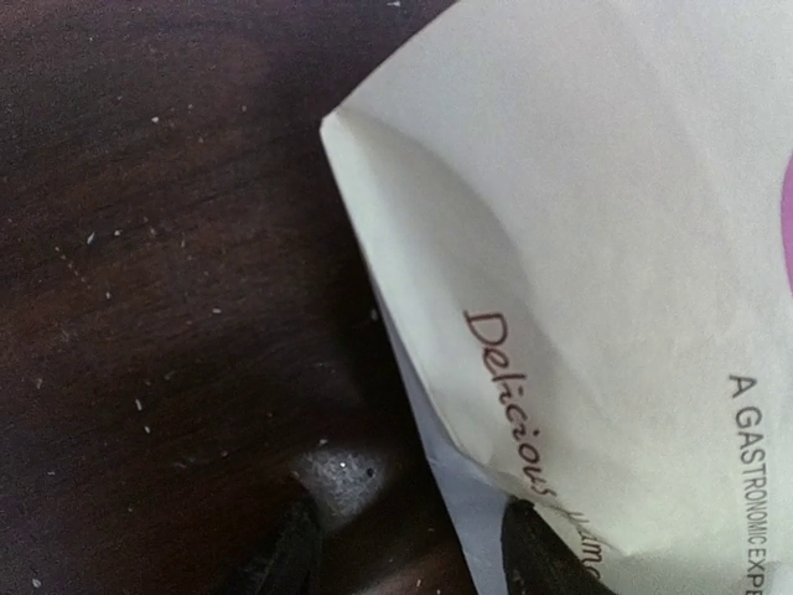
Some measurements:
Relative to the camera, the paper bag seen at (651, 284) sits at a depth of 2 inches.
For the TCP to aim directly at the paper bag, the required in-plane correction is 1 inch to the right and 3 inches up.
